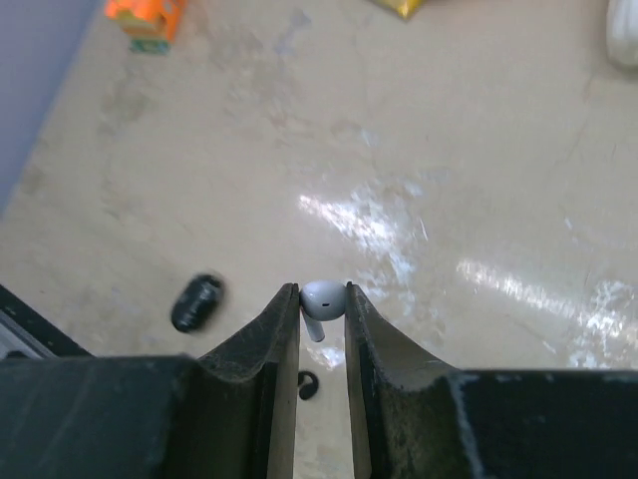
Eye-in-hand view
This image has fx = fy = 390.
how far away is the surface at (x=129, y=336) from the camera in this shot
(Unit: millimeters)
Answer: About 448 mm
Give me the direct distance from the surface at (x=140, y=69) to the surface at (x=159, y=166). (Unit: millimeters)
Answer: About 154 mm
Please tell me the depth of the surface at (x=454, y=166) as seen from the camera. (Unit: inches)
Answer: About 14 in
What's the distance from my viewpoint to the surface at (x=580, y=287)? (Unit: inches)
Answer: About 12 in
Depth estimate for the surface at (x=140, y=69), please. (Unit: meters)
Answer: About 0.52 m
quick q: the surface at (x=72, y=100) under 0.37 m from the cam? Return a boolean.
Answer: False
